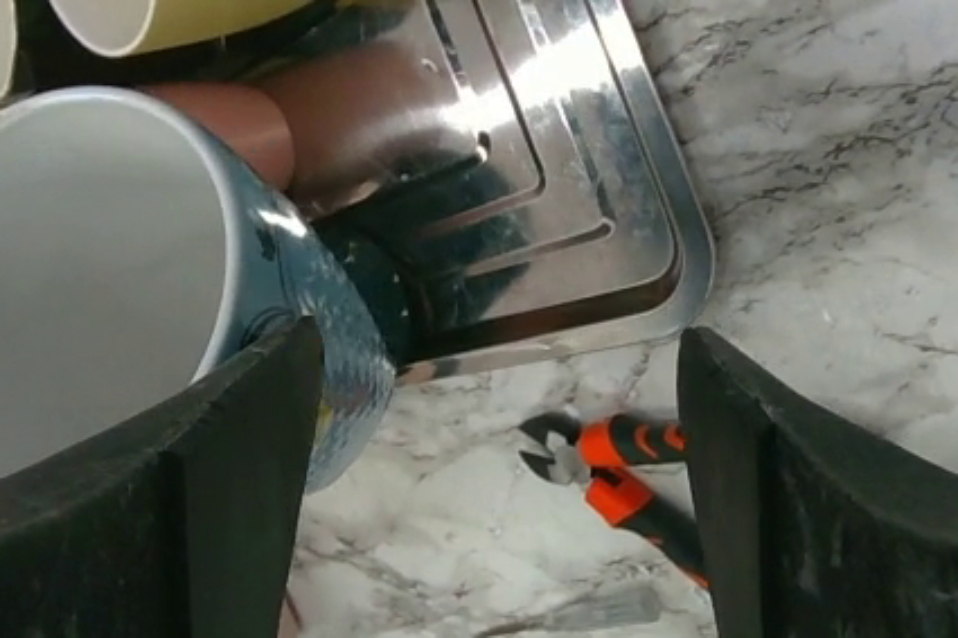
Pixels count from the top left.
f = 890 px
1. Is a rightward sweep from the image centre the one that risks meeting the mug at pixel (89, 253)?
no
2. Relative to the mug, is the camera's pointing error a rightward one?
yes
